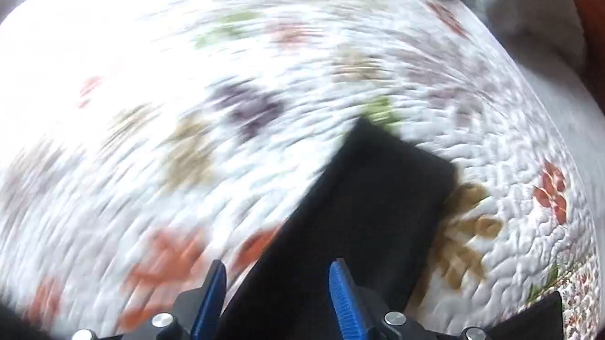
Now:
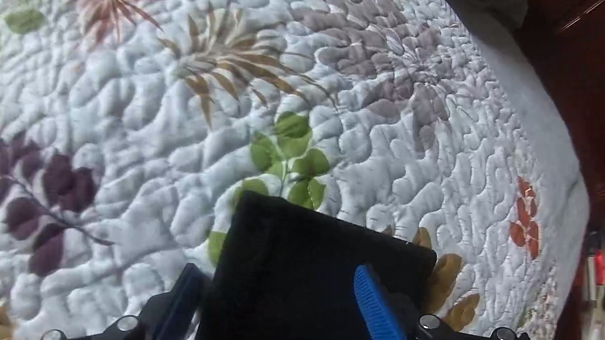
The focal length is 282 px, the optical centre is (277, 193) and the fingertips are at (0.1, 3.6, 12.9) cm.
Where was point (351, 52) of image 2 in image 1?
[422, 73]
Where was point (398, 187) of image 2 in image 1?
[440, 138]
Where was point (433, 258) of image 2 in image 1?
[458, 177]
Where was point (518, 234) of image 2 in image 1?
[542, 197]
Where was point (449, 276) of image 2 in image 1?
[474, 197]
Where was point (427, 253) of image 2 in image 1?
[452, 168]
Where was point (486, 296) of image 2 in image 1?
[510, 228]
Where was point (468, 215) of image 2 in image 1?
[494, 170]
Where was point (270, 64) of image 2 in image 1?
[374, 74]
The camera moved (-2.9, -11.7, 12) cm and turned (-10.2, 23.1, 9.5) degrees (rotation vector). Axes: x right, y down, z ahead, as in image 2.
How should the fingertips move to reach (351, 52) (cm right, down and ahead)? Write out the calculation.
Same point in image 1: (422, 73)
Lens distortion: too large to triangulate
Estimated depth ~ 17.5 cm
Right of the camera ~ 5.1 cm
Down from the camera ~ -9.8 cm
From the fingertips = (right, down, depth) - fingertips = (5.1, -9.8, 17.5) - (0.1, 3.6, 12.9) = (5.0, -13.4, 4.6) cm
Between the fingers? no
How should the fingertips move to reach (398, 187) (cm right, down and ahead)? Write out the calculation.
Same point in image 1: (440, 138)
Lens distortion: too large to triangulate
Estimated depth ~ 15.6 cm
Right of the camera ~ 7.2 cm
Down from the camera ~ -0.4 cm
From the fingertips = (right, down, depth) - fingertips = (7.2, -0.4, 15.6) - (0.1, 3.6, 12.9) = (7.1, -4.0, 2.7) cm
Between the fingers? no
